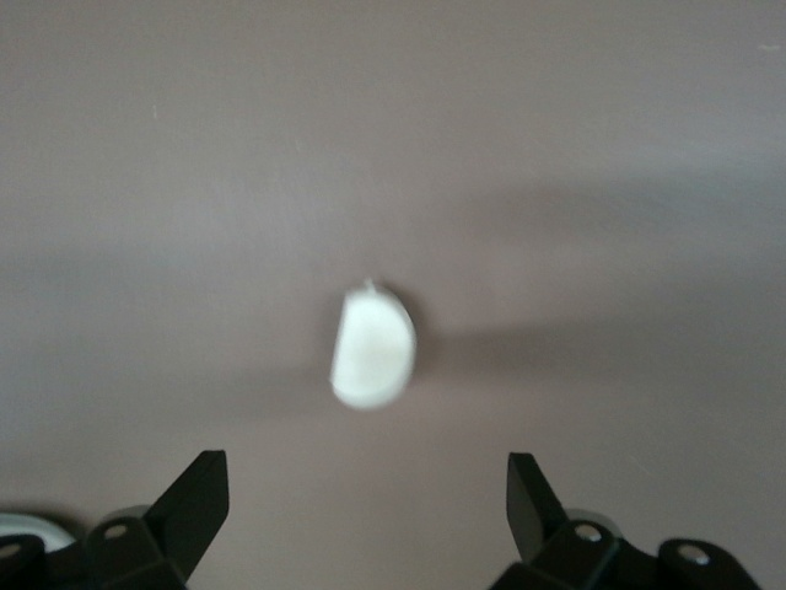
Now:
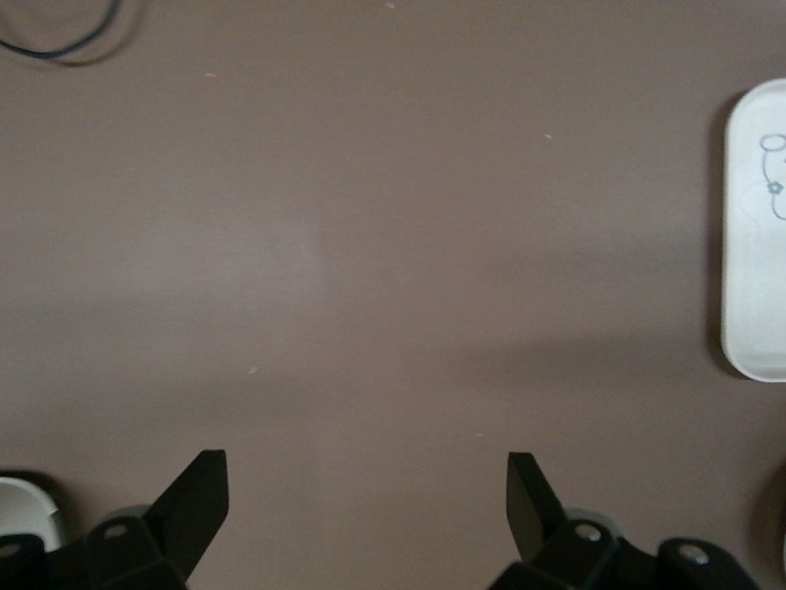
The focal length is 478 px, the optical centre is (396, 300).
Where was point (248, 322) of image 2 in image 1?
[330, 322]
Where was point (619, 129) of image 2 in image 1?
out of view
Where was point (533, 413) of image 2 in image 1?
[717, 437]
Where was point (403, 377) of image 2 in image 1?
[541, 392]
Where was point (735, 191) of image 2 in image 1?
out of view
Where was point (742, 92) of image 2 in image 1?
out of view
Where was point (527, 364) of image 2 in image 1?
[713, 373]
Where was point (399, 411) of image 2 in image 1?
[535, 435]
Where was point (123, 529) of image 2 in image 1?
on the gripper
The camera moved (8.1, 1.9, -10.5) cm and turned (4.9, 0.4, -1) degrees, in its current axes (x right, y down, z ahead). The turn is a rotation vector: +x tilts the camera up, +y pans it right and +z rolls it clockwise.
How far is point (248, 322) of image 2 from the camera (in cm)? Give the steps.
In image 1: (330, 322)
Lens distortion: small
With the camera's turn undone = (330, 322) rotated by (-4.9, -0.4, 1) degrees = (325, 362)
Disparity in x = 325 - 248 = 77 px
Pixels from centre = 325 - 396 = -71 px
Depth = (focal length * move right - pixels from centre * move ahead) / disparity = (478 * 8.1 - (-71) * (-10.5)) / 77 = (3871.8 - 745.5) / 77 = 3126.3 / 77 = 40.6 cm
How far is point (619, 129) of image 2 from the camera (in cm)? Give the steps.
In image 1: out of view, so can't triangulate
Depth by eye ~ 36.1 cm
